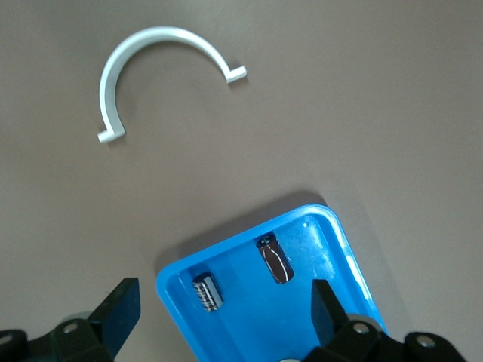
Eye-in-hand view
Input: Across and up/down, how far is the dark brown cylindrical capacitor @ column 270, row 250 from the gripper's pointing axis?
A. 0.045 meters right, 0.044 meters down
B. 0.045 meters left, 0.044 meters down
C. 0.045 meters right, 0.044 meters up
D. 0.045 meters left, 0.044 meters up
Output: A
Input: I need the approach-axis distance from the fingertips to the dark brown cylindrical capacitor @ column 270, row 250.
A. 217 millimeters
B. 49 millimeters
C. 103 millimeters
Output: A
